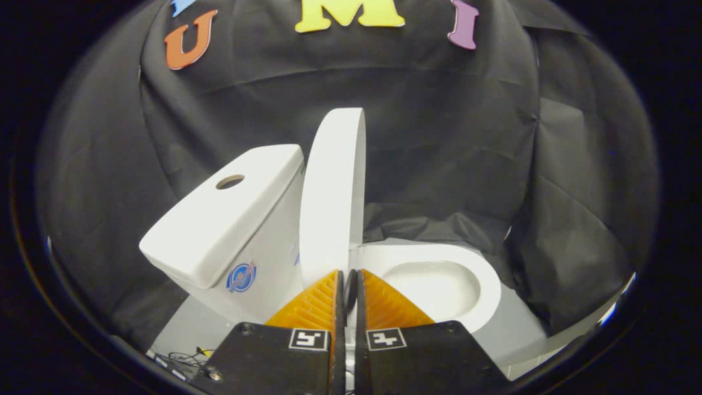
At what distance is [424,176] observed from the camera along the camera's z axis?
39.74 inches

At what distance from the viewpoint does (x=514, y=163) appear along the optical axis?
0.777m

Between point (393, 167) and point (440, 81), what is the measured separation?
51.1 centimetres

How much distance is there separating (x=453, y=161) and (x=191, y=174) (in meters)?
1.427

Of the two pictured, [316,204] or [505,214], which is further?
[505,214]

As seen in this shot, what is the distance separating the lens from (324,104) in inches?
29.89

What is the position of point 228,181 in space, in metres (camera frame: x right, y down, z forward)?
(-0.218, -0.030, 0.326)

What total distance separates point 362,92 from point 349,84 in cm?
6.6

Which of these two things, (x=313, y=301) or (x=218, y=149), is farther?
(x=218, y=149)

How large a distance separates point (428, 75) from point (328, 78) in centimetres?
40.0

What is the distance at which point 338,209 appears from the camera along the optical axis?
0.151 meters

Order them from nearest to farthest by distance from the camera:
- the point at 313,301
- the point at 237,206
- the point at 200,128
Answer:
the point at 313,301, the point at 237,206, the point at 200,128

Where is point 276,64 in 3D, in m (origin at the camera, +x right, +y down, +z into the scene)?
(-0.297, -0.602, 0.625)

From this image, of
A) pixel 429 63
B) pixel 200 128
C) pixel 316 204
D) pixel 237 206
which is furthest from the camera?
pixel 200 128

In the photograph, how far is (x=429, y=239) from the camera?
3.771 ft

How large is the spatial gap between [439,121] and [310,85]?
0.577 meters

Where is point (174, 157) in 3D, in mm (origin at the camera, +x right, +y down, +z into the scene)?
(-1024, -249, 864)

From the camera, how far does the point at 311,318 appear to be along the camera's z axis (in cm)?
9.0

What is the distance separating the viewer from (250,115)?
2.534 ft

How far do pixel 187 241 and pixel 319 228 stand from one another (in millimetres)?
168

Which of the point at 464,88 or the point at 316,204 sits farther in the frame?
the point at 464,88

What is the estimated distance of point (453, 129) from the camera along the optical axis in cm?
83.6

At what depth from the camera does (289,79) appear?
2.225ft
